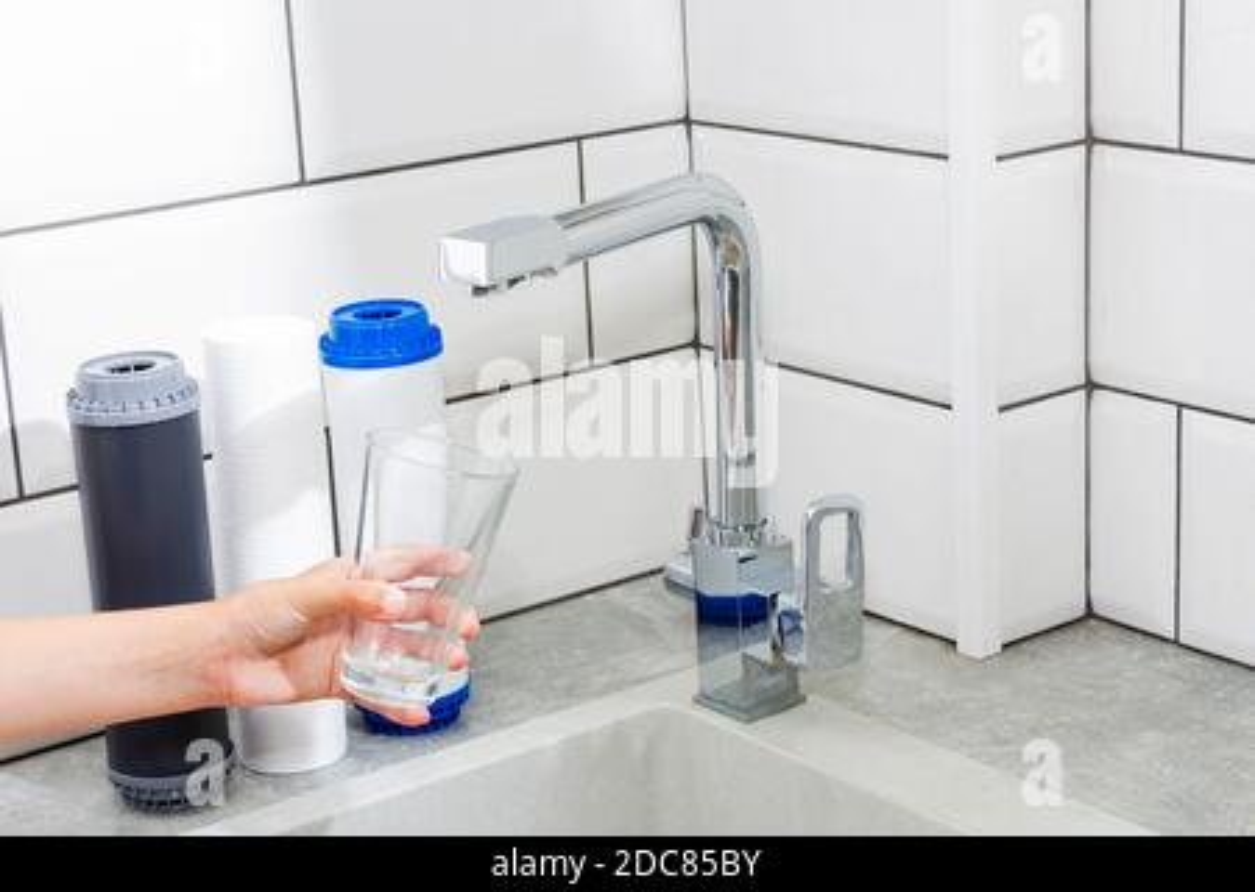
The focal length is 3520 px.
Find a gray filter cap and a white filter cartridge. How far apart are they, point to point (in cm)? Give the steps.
Gray filter cap: pixel (132, 391), depth ≈ 190.6 cm
White filter cartridge: pixel (271, 505), depth ≈ 197.6 cm
Gap in the image plane ≈ 9.3 cm
Depth gap = 197.6 − 190.6 = 7.0 cm
Total distance = √(gap in the image plane² + depth gap²) = √(9.3² + 7.0²) = 11.6 cm
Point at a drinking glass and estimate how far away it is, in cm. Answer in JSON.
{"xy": [408, 519], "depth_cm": 182.3}
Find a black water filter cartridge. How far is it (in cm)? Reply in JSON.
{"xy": [146, 547], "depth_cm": 192.8}
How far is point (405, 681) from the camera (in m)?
1.840
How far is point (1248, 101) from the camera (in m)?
1.971
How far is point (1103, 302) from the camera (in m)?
2.107
